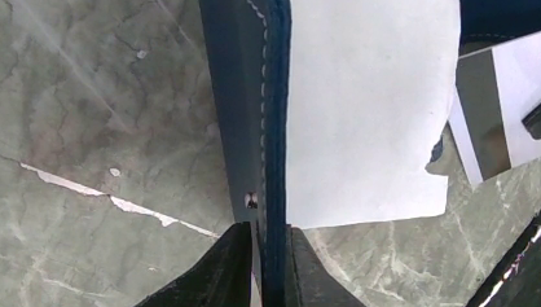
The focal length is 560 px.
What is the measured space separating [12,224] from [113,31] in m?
0.063

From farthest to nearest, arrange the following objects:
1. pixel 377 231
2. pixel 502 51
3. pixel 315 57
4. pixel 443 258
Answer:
pixel 443 258, pixel 377 231, pixel 502 51, pixel 315 57

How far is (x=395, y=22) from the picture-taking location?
14.6 centimetres

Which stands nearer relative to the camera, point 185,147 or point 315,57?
point 315,57

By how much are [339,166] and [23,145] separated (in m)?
0.090

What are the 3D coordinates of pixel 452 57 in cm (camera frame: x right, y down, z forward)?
(5.0, -2.6, 15.3)

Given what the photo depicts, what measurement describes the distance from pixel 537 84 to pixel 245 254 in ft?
0.396

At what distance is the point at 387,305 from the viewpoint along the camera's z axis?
0.250 metres

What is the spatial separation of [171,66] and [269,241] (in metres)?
0.072

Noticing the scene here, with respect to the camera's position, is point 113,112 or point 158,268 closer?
point 113,112

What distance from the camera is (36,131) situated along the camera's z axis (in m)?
0.153

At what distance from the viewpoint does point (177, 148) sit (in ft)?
0.567

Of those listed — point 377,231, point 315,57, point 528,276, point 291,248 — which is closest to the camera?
point 291,248

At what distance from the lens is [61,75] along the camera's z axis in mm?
150

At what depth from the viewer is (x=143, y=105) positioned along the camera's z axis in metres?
0.162

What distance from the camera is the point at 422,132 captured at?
165 millimetres

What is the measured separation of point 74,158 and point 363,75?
85mm

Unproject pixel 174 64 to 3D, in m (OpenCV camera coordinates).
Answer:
(-0.027, -0.025, 0.161)

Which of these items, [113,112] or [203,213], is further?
[203,213]

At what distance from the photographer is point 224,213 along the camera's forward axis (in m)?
0.190

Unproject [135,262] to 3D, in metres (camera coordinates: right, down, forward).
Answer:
(-0.044, 0.036, 0.184)

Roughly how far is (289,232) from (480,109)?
0.323ft

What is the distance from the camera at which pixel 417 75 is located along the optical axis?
0.154 metres
